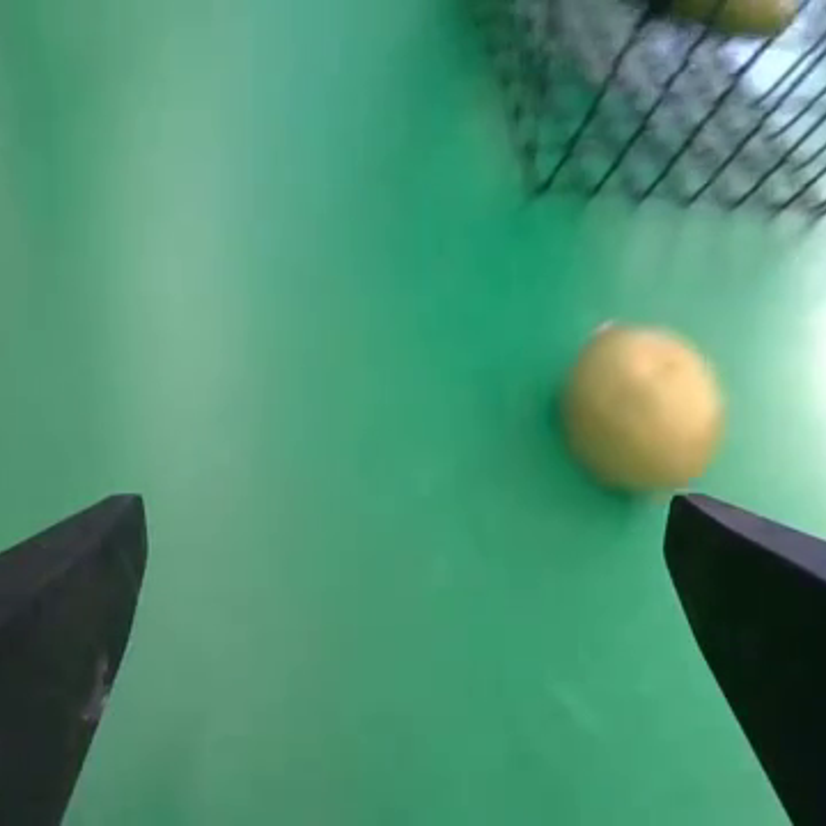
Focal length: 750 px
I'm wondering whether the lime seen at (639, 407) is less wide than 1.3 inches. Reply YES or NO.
NO
